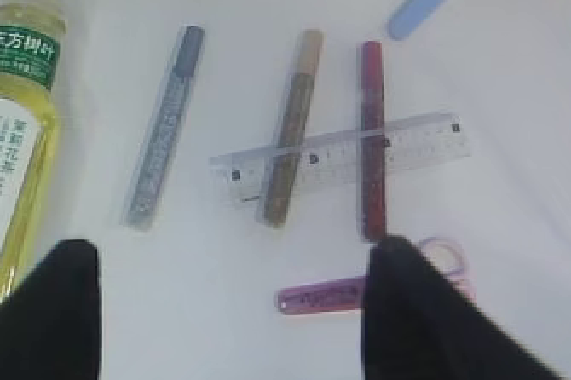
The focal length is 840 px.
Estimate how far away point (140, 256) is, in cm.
47.6
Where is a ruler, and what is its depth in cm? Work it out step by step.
Pixel: (425, 140)
Edge pixels: (335, 134), (345, 182)
Apparent span = sqrt((345 - 335)^2 + (182 - 134)^2) = 49 px
True span ≈ 3.0 cm
Distance from the camera = focal length * true span / apparent span = 840 * 3.0 / 49 = 51.4 cm
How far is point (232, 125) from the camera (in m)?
0.52
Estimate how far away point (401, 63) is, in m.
0.56
